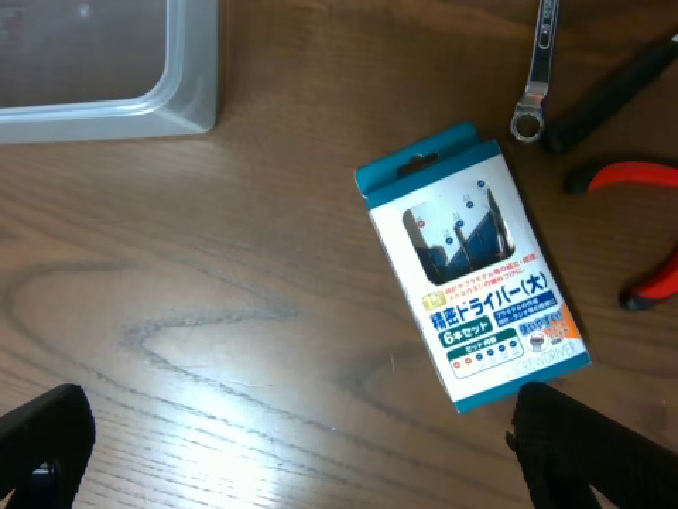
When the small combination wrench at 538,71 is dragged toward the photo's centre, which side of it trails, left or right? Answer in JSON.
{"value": "right"}
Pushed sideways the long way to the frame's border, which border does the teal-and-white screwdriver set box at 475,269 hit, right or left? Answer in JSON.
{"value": "left"}
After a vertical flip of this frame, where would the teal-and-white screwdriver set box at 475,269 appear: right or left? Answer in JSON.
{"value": "right"}
